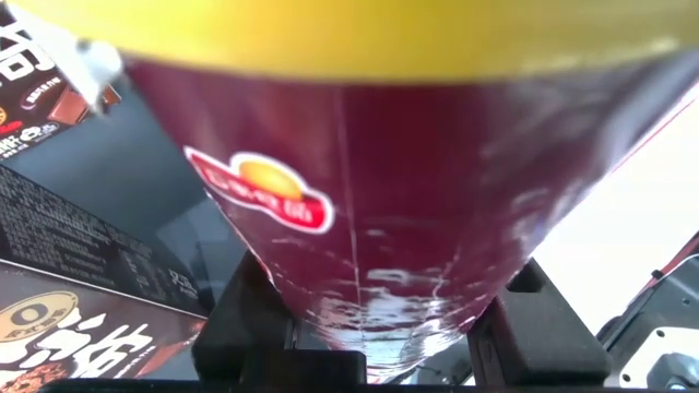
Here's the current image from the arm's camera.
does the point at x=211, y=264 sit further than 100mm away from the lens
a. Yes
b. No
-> a
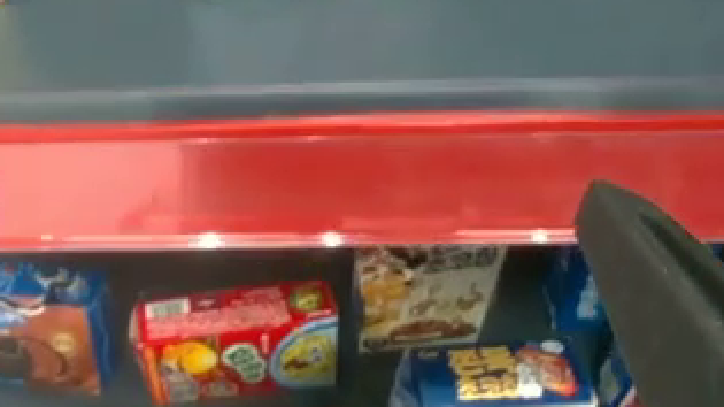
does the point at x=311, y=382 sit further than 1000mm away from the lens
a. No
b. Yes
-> a
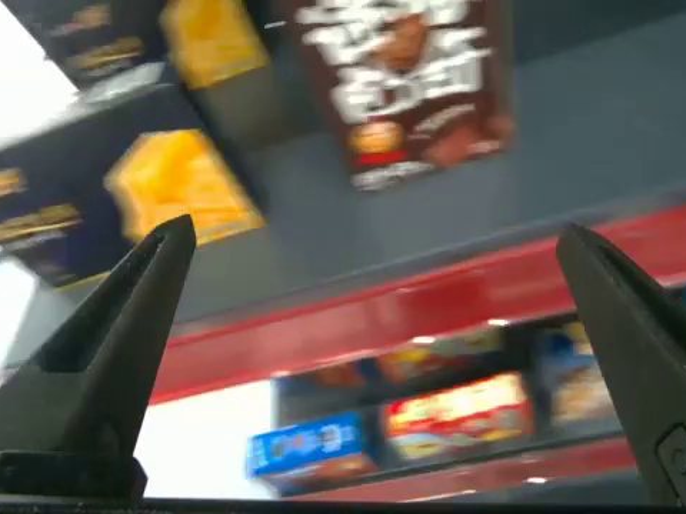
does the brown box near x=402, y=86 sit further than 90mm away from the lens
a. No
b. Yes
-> b
